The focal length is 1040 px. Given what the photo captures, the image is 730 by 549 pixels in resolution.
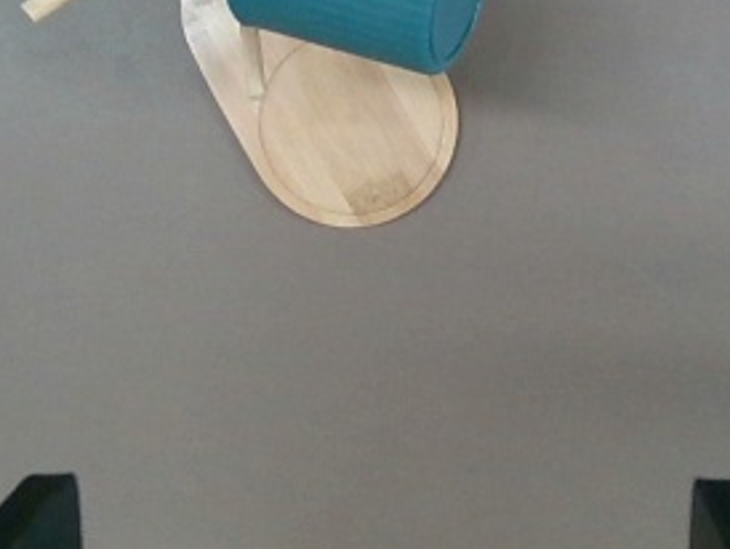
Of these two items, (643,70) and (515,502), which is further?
(515,502)

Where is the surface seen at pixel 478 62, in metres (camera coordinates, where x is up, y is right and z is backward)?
(0.141, 0.076, -0.676)

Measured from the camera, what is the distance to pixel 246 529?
0.72 metres

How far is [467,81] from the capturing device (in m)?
0.68

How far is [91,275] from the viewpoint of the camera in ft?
2.28

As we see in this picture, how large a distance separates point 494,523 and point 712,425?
0.17 meters

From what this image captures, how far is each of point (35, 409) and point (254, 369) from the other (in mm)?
144

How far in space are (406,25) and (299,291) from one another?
307mm

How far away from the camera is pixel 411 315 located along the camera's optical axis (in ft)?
2.30

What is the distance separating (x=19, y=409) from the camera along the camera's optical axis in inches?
27.87

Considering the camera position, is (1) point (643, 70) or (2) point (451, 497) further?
(2) point (451, 497)

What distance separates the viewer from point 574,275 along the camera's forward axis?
69.9 cm

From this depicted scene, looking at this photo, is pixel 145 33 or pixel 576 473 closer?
pixel 145 33

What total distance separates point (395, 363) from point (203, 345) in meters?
0.13

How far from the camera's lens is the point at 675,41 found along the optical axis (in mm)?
675

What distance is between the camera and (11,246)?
691mm

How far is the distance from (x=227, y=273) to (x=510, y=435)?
0.22 meters

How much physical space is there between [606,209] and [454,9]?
29.1 centimetres

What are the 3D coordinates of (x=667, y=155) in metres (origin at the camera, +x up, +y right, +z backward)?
(0.081, 0.206, -0.687)

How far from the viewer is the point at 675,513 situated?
726 millimetres

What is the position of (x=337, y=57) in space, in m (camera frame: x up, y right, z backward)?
(0.142, -0.018, -0.666)
